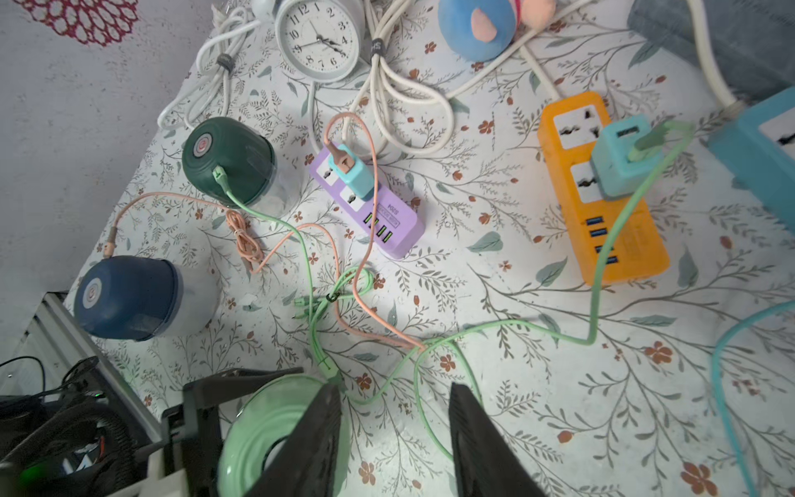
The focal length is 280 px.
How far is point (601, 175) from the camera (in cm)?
21.8
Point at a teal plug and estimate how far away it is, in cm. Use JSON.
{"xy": [627, 149], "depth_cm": 18.8}
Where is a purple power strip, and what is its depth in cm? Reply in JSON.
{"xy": [398, 225], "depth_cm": 28.5}
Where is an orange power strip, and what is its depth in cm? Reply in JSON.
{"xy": [575, 118], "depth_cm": 25.1}
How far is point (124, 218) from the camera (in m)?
0.51
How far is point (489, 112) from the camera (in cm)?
31.6
